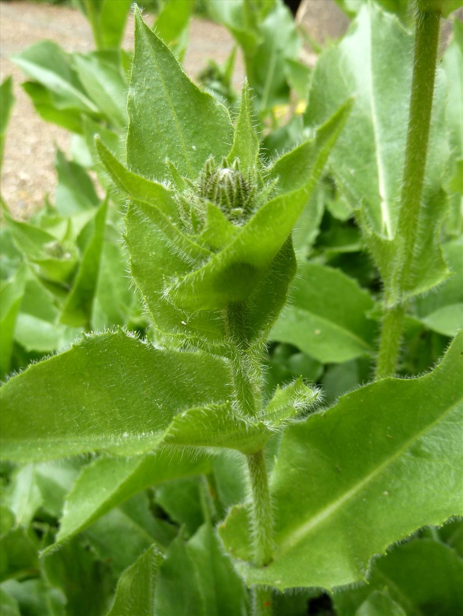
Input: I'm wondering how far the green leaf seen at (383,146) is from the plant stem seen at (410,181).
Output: About 48 millimeters
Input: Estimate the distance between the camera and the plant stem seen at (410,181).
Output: About 253 millimeters
